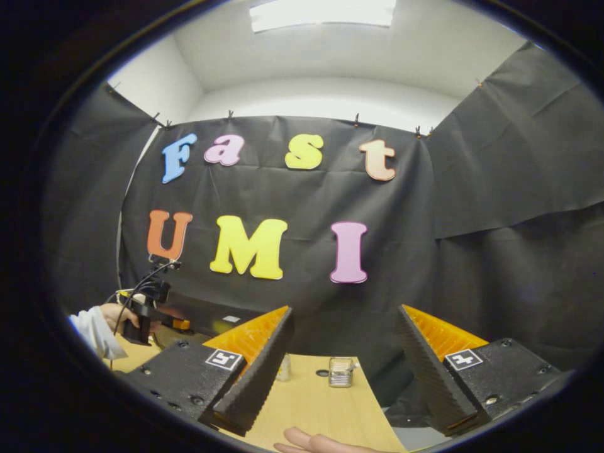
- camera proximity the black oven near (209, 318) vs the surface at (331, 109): The black oven near (209, 318).
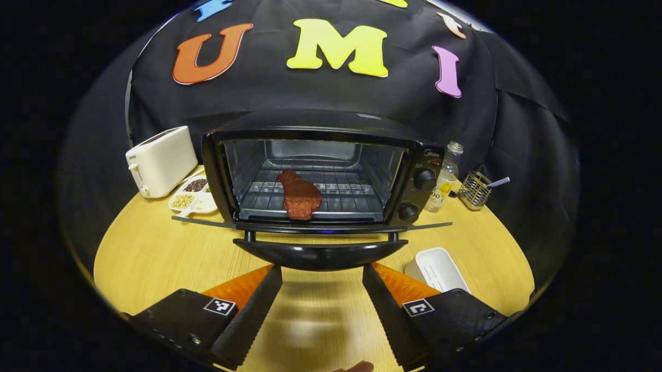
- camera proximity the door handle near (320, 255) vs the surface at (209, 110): The door handle near (320, 255).
